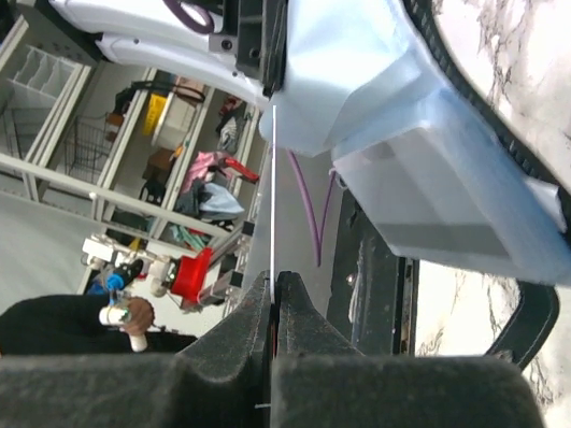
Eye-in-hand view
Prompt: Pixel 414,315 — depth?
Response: 14.0 in

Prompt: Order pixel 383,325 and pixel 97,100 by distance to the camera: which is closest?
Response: pixel 383,325

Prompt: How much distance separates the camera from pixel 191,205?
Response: 85.7 in

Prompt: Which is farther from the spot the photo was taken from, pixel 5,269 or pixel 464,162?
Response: pixel 5,269

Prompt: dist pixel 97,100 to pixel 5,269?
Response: 40.7 in

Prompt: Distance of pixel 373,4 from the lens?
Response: 5.3 in

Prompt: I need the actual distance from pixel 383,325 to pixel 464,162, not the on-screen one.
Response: 11.3 in

